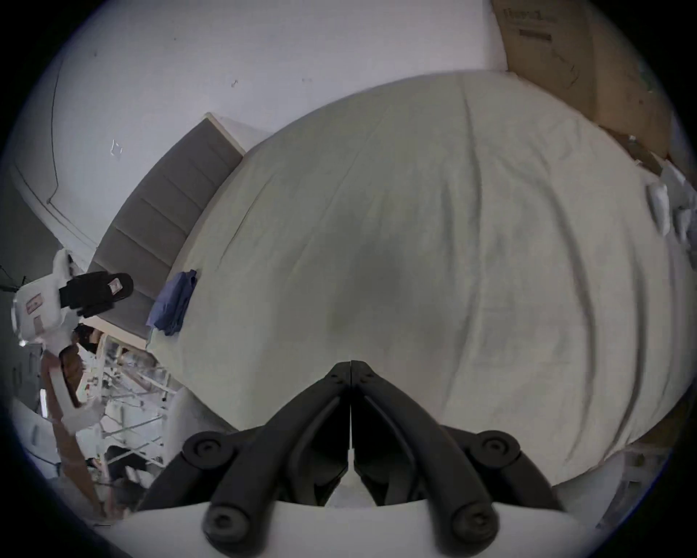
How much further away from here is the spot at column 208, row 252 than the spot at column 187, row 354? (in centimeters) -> Around 15.1 centimeters.
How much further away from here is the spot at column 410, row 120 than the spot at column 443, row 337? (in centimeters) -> Around 18.5 centimeters.
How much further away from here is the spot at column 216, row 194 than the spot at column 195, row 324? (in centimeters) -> Around 45.3 centimeters.
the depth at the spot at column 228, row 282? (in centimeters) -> Around 34.2 centimeters.
